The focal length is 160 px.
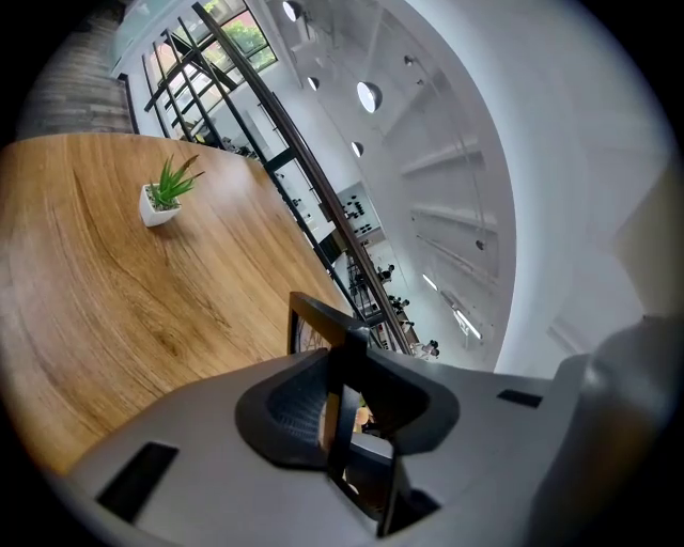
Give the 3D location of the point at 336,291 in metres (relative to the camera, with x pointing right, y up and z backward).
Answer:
(-0.037, -0.107, -0.890)

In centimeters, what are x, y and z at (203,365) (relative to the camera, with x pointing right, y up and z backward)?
(-18.6, -12.6, -15.8)

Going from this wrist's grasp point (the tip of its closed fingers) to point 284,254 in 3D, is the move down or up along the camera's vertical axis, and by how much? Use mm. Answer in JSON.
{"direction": "up", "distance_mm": 111}

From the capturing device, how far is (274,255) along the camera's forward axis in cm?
46.0

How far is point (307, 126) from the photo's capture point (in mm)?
4010

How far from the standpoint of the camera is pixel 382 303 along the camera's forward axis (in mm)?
1102

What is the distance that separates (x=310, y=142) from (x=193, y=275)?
231.01 inches

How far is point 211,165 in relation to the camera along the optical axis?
1.022 ft

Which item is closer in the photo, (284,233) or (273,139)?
(284,233)

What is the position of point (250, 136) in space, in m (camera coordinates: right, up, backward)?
(-0.511, 0.756, -0.666)

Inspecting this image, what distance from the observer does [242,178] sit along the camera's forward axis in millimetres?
440

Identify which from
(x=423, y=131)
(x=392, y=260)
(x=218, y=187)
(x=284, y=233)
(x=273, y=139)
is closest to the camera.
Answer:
(x=218, y=187)

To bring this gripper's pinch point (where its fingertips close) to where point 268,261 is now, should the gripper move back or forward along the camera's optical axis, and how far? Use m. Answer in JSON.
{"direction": "forward", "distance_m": 0.314}

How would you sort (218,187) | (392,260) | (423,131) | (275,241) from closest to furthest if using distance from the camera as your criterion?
(218,187) < (275,241) < (423,131) < (392,260)

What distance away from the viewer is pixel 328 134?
420.0 cm

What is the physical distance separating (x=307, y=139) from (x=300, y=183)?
147.2 cm

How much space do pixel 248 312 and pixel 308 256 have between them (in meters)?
0.462

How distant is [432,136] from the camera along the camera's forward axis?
97.48 inches

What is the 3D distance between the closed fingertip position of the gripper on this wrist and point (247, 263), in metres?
0.331

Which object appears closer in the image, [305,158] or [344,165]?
[305,158]

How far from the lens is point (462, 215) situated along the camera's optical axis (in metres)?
2.979

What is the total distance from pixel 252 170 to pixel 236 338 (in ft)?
2.045

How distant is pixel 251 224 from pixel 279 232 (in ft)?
0.469

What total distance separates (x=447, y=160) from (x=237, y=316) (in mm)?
4007

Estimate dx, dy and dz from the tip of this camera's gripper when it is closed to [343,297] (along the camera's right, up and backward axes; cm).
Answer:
(-0.2, -11.4, -93.0)

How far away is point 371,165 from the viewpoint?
14.853 feet

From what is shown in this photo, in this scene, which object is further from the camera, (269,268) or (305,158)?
(305,158)
